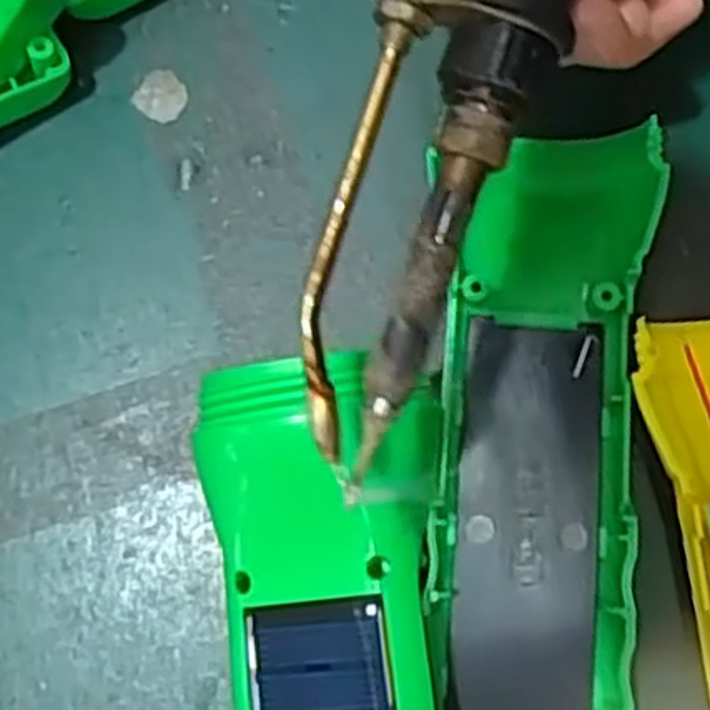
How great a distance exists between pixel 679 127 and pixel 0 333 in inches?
6.94

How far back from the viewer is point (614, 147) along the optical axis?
23.9cm

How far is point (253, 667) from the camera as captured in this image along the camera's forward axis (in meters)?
0.214

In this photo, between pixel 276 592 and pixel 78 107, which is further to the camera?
pixel 78 107

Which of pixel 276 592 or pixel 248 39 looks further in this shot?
pixel 248 39

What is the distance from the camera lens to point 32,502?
24.9 cm

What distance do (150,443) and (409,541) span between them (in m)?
0.073

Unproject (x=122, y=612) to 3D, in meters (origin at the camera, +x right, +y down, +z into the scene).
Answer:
(-0.051, 0.056, 0.243)

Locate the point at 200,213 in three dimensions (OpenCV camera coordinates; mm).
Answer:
(-39, -36, 258)

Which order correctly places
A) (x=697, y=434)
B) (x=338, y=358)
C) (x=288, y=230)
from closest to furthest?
(x=338, y=358) < (x=697, y=434) < (x=288, y=230)

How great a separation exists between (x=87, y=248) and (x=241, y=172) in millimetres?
43

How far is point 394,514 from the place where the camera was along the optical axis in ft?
0.683

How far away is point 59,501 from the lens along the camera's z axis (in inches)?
9.81

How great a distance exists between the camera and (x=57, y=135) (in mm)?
263

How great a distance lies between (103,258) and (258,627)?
0.098 meters

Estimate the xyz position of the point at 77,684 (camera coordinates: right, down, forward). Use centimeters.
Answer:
(-6.0, 7.0, 24.1)

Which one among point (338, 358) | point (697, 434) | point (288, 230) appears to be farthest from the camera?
point (288, 230)

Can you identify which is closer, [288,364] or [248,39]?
[288,364]

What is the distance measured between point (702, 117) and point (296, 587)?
15.1 cm

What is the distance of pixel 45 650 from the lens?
0.243 meters

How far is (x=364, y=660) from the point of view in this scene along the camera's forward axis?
20.8cm

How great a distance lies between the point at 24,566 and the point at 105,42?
0.131 metres

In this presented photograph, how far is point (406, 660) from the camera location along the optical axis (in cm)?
21.0
